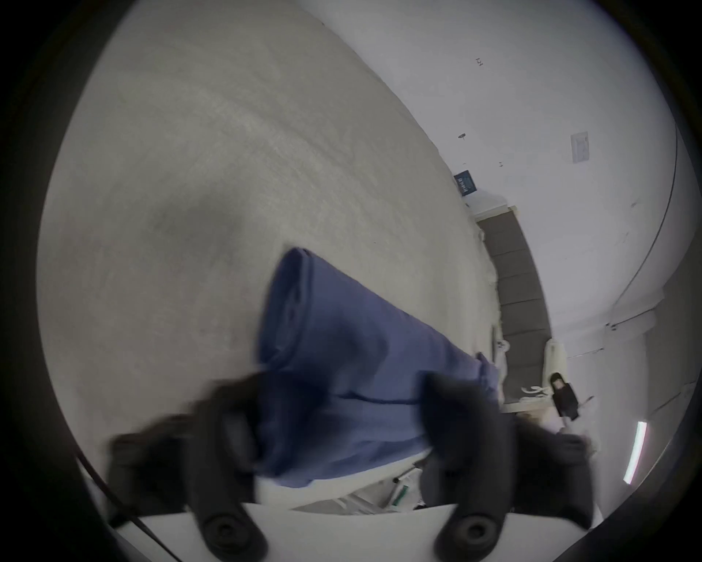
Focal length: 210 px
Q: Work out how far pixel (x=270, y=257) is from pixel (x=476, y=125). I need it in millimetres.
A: 1218mm.
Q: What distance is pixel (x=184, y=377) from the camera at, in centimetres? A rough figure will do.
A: 6cm.
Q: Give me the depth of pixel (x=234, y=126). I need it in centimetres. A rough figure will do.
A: 10cm.
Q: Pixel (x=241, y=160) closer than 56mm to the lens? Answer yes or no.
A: No.
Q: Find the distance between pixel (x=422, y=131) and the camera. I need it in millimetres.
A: 741mm.
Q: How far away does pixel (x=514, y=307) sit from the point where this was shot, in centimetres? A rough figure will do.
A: 82cm.
